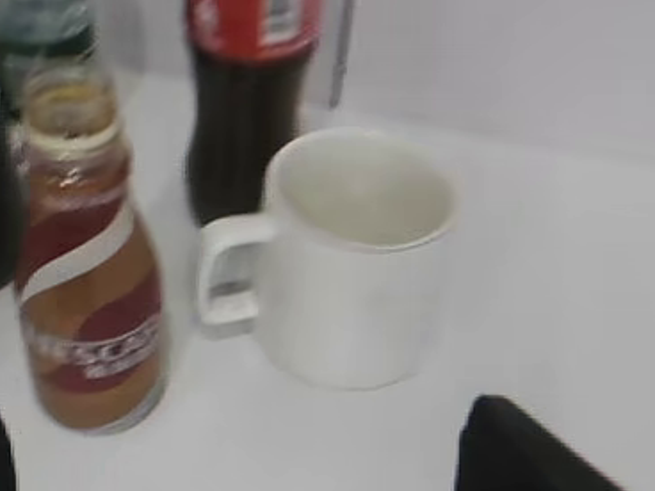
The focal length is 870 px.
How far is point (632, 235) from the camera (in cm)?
43.8
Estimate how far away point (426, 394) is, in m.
0.362
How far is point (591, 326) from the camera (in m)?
0.392
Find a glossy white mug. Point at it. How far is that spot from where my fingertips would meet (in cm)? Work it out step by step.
Where the fingertips would meet: at (243, 471), depth ≈ 12.1 cm
Glossy white mug: at (358, 258), depth ≈ 31.4 cm
Forward = object depth − fingertip depth = 31.4 − 12.1 = 19.3 cm
Right of the fingertips ≈ 4.0 cm
Down from the fingertips ≈ -3.6 cm
Straight-line distance = √(forward² + right² + down²) = √(19.3² + 4.0² + (-3.6)²) = 20.0 cm
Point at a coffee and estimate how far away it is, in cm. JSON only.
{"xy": [88, 276], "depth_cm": 28.1}
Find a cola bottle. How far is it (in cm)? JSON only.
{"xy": [250, 45], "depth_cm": 35.3}
